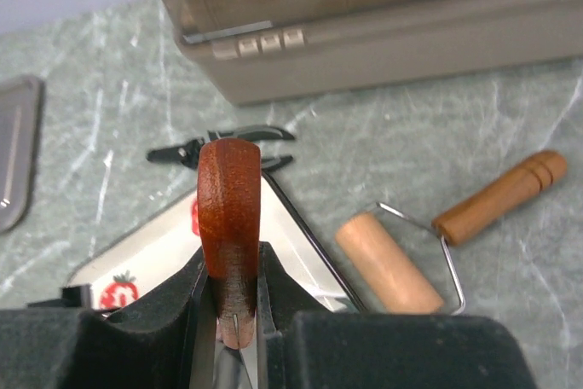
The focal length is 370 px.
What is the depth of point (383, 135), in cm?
37.6
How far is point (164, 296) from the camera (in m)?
0.088
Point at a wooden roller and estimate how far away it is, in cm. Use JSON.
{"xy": [540, 170], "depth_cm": 29.5}
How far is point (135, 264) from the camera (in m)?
0.398
